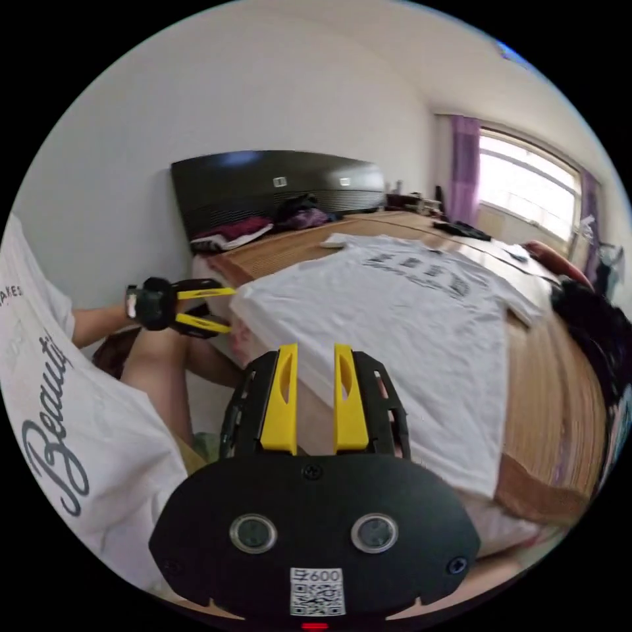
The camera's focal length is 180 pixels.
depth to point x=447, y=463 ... 0.196 m
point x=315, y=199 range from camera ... 1.669 m
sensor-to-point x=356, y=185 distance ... 2.294 m
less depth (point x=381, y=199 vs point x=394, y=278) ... point x=394, y=278
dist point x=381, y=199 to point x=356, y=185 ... 0.705 m
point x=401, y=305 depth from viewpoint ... 0.514 m
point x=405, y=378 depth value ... 0.329 m
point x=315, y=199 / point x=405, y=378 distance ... 1.945 m
